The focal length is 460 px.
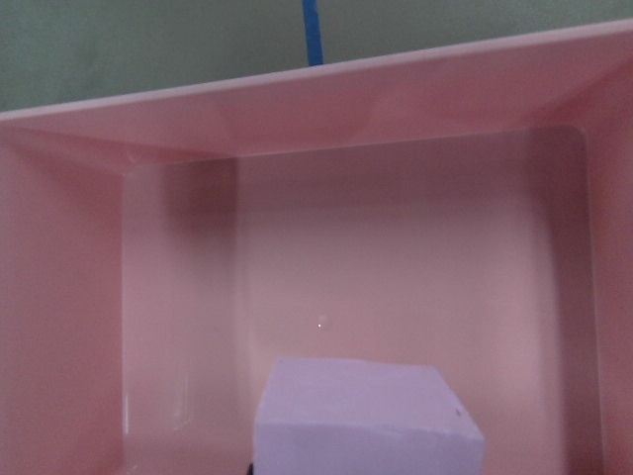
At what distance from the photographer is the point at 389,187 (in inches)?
11.01

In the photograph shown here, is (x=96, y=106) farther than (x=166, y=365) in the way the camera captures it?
No

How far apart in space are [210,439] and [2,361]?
135 mm

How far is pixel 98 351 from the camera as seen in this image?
30.9 centimetres

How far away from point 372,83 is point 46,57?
29.8 cm

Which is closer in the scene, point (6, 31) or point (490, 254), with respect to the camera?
point (490, 254)

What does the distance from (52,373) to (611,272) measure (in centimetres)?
31.8

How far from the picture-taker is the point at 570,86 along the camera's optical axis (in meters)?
0.202

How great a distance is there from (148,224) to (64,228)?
0.056 m

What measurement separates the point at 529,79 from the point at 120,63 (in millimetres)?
286

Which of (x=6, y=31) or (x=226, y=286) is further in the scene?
(x=6, y=31)

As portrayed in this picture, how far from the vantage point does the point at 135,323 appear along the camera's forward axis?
12.86 inches

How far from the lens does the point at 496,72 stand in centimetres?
18.8

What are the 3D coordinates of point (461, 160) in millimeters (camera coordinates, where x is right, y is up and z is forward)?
(85, 44, 268)

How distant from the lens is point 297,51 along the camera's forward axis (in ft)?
0.992

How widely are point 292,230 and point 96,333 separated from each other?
151mm

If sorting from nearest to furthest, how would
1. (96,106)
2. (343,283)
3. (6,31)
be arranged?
(96,106) < (343,283) < (6,31)

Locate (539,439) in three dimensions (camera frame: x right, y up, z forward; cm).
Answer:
(12.3, -11.3, 25.1)

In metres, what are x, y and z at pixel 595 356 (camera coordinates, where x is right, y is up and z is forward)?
(0.150, -0.065, 0.245)

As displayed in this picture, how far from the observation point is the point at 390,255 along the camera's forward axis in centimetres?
27.7

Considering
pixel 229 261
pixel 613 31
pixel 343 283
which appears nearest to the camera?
pixel 613 31

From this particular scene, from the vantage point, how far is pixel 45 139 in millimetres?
266

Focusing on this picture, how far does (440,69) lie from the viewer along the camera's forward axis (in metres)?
0.185
